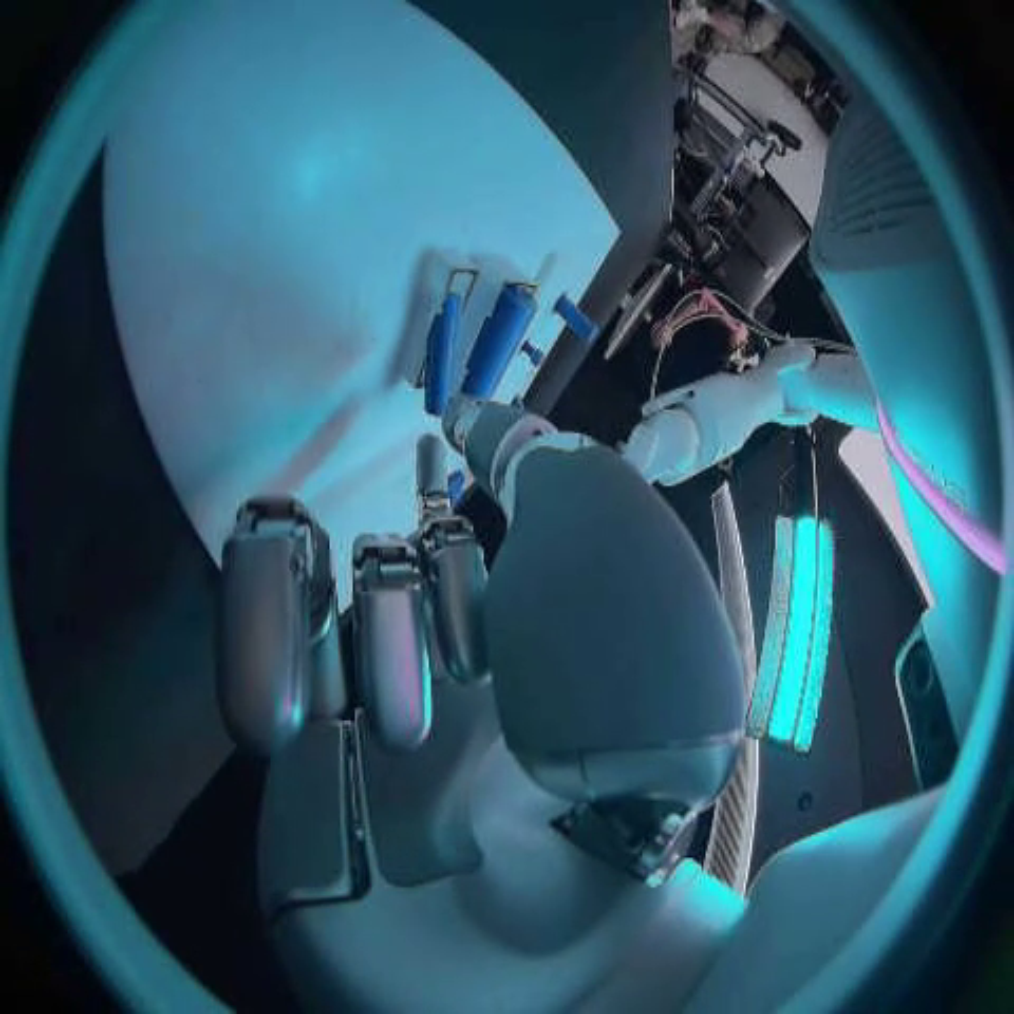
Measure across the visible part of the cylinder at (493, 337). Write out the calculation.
Actual size ≈ 2.3 cm
Opposite edges: (479, 331), (518, 348)
Size in pixels = √((518 - 479)² + (348 - 331)²) = 43 px
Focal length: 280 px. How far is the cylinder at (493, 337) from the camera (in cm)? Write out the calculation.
Distance from the camera = focal length · actual size / size in pixels = 280 · 2.3 / 43 = 15.0 cm
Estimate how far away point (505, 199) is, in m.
0.11
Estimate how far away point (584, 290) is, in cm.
28.9
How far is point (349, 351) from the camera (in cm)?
10.1
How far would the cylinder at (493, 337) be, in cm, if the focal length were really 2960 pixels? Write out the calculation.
Distance from the camera = focal length · actual size / size in pixels = 2960 · 2.3 / 43 = 158.3 cm
